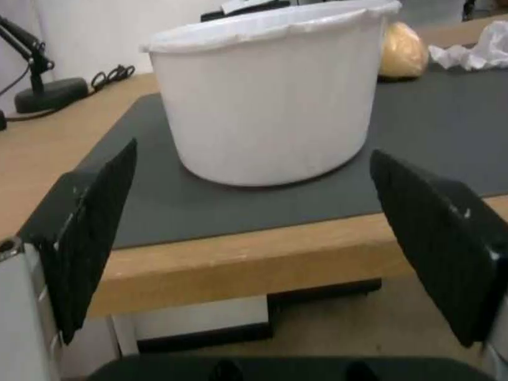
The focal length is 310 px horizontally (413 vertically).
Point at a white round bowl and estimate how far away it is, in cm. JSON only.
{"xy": [270, 88], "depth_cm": 21.1}
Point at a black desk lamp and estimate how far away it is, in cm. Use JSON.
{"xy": [38, 63], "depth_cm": 62.4}
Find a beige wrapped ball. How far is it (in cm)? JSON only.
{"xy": [402, 50], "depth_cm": 40.1}
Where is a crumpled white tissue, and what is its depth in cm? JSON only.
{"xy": [485, 46], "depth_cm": 41.3}
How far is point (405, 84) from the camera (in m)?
0.41
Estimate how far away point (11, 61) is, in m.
0.78
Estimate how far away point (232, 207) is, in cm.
24.3
